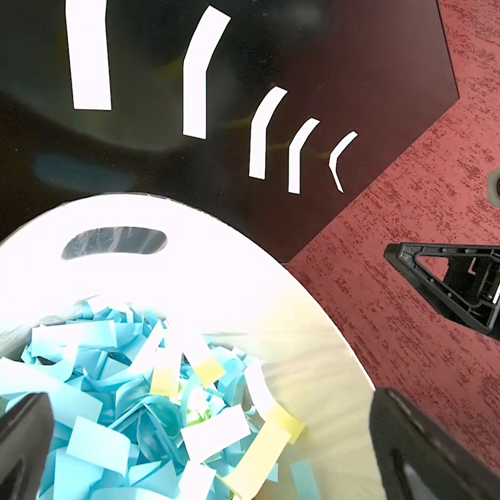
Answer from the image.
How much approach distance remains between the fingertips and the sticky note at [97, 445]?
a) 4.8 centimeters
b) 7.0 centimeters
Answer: a) 4.8 centimeters
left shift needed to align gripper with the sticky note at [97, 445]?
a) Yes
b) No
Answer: a) Yes
